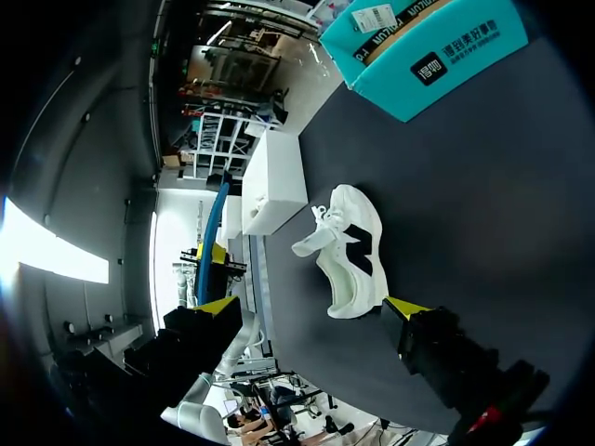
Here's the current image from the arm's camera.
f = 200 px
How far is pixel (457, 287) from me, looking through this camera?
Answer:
0.24 meters
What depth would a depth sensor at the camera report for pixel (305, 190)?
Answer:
0.66 meters
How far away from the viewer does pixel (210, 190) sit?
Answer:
4.48 meters
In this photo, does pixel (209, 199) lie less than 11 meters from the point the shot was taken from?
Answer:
yes
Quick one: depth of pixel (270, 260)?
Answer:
0.95 meters
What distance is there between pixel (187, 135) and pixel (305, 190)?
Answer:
3.62 meters
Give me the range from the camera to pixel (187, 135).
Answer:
2.85 meters
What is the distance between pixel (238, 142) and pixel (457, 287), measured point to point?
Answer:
4.66 meters
